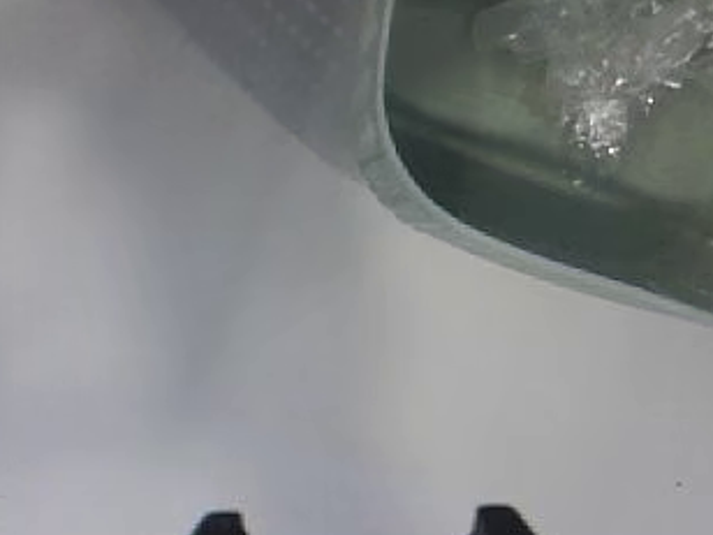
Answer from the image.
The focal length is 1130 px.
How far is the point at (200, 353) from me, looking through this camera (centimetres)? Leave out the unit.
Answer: 34.1
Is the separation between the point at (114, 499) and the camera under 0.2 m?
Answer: No.
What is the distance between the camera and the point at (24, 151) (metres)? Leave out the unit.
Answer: 0.333
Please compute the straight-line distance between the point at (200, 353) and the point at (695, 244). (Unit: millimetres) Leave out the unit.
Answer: 162
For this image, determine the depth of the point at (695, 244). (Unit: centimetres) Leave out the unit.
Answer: 36.6
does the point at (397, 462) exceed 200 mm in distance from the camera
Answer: Yes.
